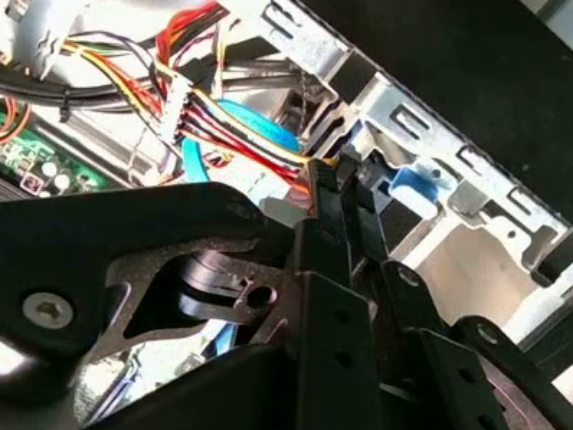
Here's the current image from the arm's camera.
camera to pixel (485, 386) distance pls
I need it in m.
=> Around 0.092 m.
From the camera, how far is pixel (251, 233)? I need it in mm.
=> Around 112 mm.
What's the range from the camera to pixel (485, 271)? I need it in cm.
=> Around 25.7 cm.
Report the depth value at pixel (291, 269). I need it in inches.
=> Around 4.3 in.
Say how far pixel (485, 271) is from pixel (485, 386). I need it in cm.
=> Around 17.4 cm.
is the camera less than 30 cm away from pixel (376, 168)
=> Yep.
